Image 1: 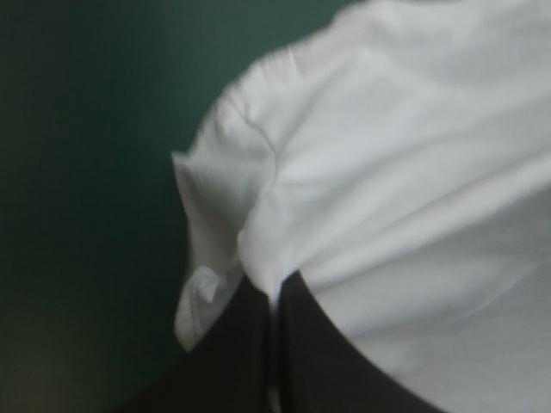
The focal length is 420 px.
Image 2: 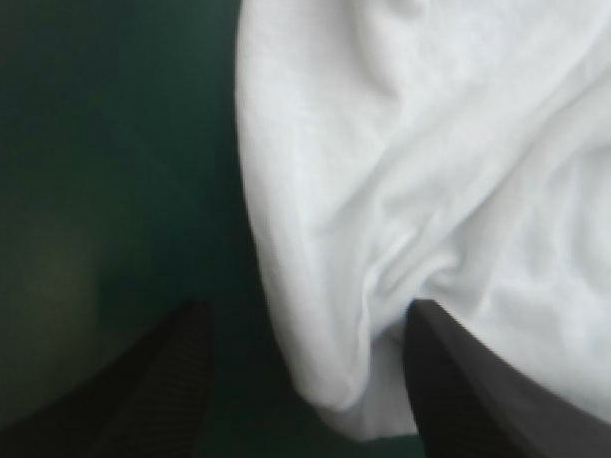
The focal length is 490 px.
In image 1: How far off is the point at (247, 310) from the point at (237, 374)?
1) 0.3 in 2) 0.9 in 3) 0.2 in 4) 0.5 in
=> 2
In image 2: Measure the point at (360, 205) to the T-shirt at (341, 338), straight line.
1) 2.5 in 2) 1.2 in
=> 2
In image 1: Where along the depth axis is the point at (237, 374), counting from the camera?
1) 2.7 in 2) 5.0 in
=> 1
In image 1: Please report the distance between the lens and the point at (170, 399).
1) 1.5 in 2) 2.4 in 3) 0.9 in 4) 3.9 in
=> 2
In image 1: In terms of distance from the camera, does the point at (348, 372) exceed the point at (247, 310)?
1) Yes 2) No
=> 2
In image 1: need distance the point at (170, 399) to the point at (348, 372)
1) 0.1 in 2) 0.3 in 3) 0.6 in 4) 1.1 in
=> 4
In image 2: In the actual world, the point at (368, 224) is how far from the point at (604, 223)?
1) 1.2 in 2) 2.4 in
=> 2
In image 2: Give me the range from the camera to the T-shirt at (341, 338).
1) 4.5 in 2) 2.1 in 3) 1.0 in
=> 1
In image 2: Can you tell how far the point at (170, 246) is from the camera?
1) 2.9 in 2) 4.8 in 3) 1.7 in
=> 2
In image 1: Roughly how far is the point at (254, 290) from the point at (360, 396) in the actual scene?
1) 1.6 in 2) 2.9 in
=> 1
